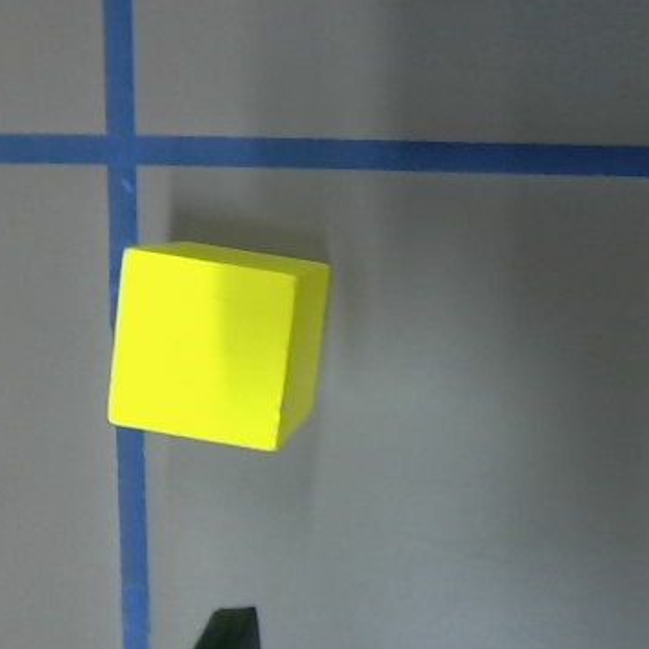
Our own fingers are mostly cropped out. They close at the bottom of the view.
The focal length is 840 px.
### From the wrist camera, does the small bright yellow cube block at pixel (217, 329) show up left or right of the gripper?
Left

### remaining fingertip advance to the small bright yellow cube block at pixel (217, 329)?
8.2cm

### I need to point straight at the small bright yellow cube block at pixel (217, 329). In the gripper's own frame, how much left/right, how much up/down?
7.8cm left, 4.6cm up

